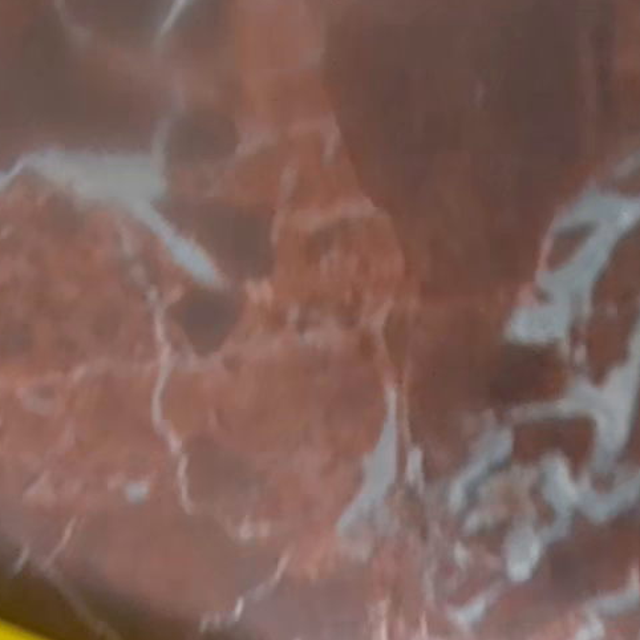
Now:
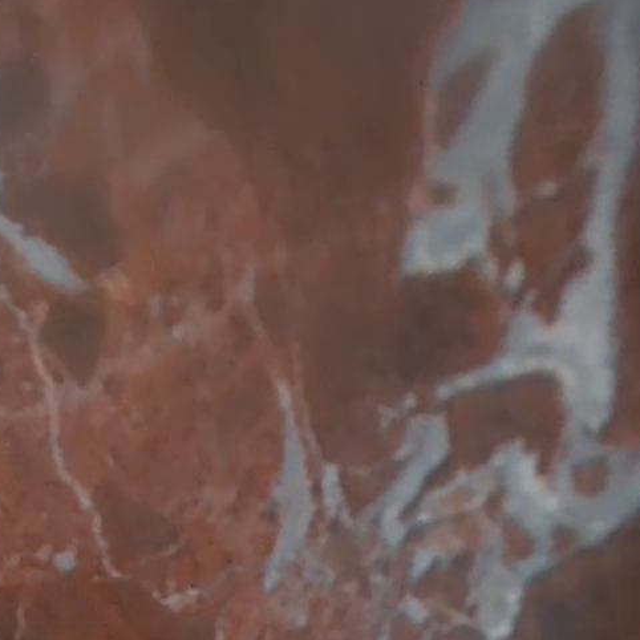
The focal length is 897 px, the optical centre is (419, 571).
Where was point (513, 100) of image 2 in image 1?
[601, 255]
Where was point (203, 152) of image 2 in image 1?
[367, 221]
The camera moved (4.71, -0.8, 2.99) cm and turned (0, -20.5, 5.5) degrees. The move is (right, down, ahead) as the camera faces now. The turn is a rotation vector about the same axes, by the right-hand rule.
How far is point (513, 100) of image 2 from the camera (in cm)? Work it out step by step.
Match in image 1: (601, 255)
Lens distortion: small, but non-square pixels can throw off triangulation
Depth by eye: about 6.2 cm
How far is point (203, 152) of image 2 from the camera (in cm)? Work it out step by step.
Match in image 1: (367, 221)
Lens distortion: small, but non-square pixels can throw off triangulation
Depth by eye: about 7.6 cm
